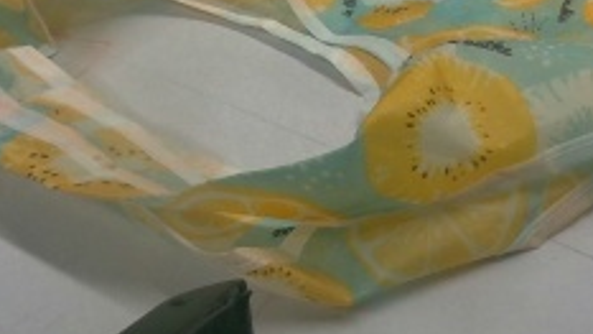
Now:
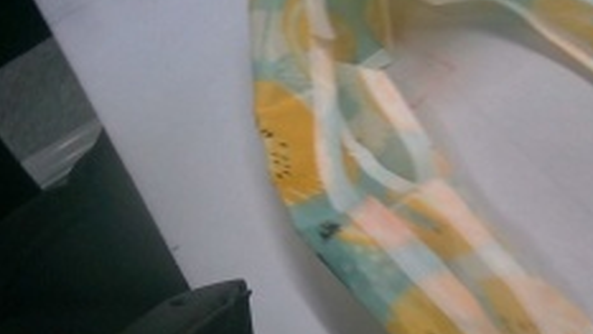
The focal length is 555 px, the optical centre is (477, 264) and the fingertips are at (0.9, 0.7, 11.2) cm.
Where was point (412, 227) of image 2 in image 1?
[34, 112]
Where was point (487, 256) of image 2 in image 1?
[101, 118]
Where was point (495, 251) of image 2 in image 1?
[112, 117]
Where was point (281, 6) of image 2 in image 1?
out of view
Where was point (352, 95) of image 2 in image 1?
[6, 68]
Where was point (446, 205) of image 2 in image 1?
[68, 97]
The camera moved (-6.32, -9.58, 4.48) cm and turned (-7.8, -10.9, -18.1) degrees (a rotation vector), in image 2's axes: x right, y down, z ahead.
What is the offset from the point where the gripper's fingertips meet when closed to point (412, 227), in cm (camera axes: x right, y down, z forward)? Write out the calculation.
Same point in image 1: (34, 112)
Lens distortion: small
Corrected for the turn = (34, 112) rotated by (7.8, 10.9, 18.1) degrees = (238, -59)
Shift in y = -59 - 227 = -286 px
Pixels from centre = -59 - 264 = -323 px
Depth = (focal length × move down - pixels from centre × move ahead) / shift = (555 × (-9.58) - (-323) × 4.48) / (-286) = (-5316.9 - (-1447.04)) / (-286) = -3869.86 / (-286) = 13.5 cm
Right of the camera = (x - centre x) × depth / focal length = (412 - 477) × 13.5 / 555 = -1.6 cm
Down from the camera = (y - centre y) × depth / focal length = (227 - 264) × 13.5 / 555 = -0.9 cm
From the fingertips = (right, down, depth) - fingertips = (-1.6, -0.9, 13.5) - (0.9, 0.7, 11.2) = (-2.5, -1.6, 2.3) cm
Would closing now pinch that exact spot? no
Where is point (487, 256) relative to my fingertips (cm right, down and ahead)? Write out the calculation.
Same point in image 1: (101, 118)
Lens distortion: small
Corrected for the turn = (101, 118) rotated by (7.8, 10.9, 18.1) degrees = (292, -39)
Shift in y = -39 - 256 = -295 px
Pixels from centre = -39 - 264 = -303 px
Depth = (focal length × move down - pixels from centre × move ahead) / shift = (555 × (-9.58) - (-303) × 4.48) / (-295) = (-5316.9 - (-1357.44)) / (-295) = -3959.46 / (-295) = 13.4 cm
Right of the camera = (x - centre x) × depth / focal length = (487 - 477) × 13.4 / 555 = 0.2 cm
Down from the camera = (y - centre y) × depth / focal length = (256 - 264) × 13.4 / 555 = -0.2 cm
From the fingertips = (right, down, depth) - fingertips = (0.2, -0.2, 13.4) - (0.9, 0.7, 11.2) = (-0.7, -0.9, 2.2) cm
Would closing now pinch that exact spot? no
